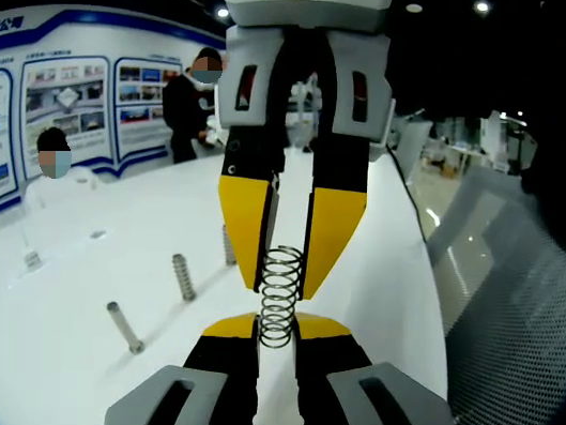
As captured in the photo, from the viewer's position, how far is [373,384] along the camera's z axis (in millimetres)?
49

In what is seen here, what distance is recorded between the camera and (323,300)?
23.4 cm

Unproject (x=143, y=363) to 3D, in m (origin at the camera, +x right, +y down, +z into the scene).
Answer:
(-0.120, 0.135, 0.140)

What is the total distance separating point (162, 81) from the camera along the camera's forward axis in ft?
6.507

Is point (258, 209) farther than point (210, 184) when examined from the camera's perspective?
No

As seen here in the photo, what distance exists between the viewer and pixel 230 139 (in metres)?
0.087

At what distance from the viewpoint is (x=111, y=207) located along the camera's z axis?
1.706 feet

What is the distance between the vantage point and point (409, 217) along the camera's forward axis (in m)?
0.439

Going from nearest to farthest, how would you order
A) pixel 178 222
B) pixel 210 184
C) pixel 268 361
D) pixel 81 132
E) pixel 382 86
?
1. pixel 382 86
2. pixel 268 361
3. pixel 178 222
4. pixel 210 184
5. pixel 81 132

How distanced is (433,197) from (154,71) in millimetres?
3786

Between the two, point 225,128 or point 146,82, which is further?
point 146,82

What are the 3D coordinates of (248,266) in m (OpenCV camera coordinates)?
(-0.013, 0.021, 0.087)

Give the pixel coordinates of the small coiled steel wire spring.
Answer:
[281, 287]

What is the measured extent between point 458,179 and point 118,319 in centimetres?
495.8

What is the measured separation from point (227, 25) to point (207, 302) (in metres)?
3.972

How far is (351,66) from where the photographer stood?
0.272 ft

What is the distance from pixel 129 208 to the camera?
20.13 inches

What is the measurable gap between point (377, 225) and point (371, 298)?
207 millimetres
